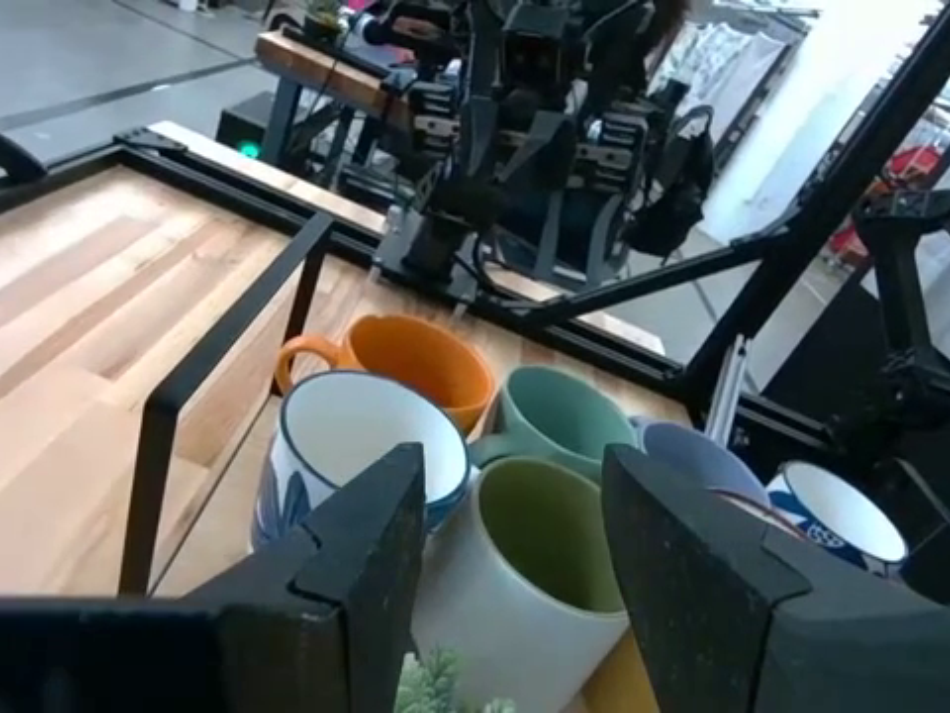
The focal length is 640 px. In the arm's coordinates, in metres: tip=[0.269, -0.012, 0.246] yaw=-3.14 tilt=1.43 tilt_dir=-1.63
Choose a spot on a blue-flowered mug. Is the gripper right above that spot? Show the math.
Blue-flowered mug: at (844, 523)
Going straight down, the gripper lands: below the picture
Offset right in the picture: about 0.278 m
Offset up in the picture: about 0.204 m
Picture right, in the arm's axes = (cos(yaw), sin(yaw)) = (cos(-3.14), sin(-3.14)) = (-1.000, -0.002)
Picture up, in the arm's axes = (-sin(yaw), cos(yaw)) = (0.002, -1.000)
Move = offset right * picture right + offset up * picture up = 0.278 * (-1.000, -0.002) + 0.204 * (0.002, -1.000) = (-0.278, -0.205) m
New position = tip + move = (0.269, -0.012) + (-0.278, -0.205) = (-0.009, -0.217) m
Distance to move = sqrt((-0.278)^2 + (-0.205)^2) = 0.345 m
Lined up (within 0.02 m)? 0.345 >= 0.02, so no
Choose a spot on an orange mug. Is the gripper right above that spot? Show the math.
Orange mug: at (400, 347)
Going straight down, the gripper lands: below the picture
Offset right in the picture: about -0.005 m
Offset up in the picture: about 0.260 m
Picture right, in the arm's axes = (cos(yaw), sin(yaw)) = (cos(-3.14), sin(-3.14)) = (-1.000, -0.002)
Picture up, in the arm's axes = (-sin(yaw), cos(yaw)) = (0.002, -1.000)
Move = offset right * picture right + offset up * picture up = -0.005 * (-1.000, -0.002) + 0.260 * (0.002, -1.000) = (0.006, -0.260) m
New position = tip + move = (0.269, -0.012) + (0.006, -0.260) = (0.275, -0.272) m
Distance to move = sqrt(0.006^2 + (-0.260)^2) = 0.260 m
Lined up (within 0.02 m)? 0.260 >= 0.02, so no
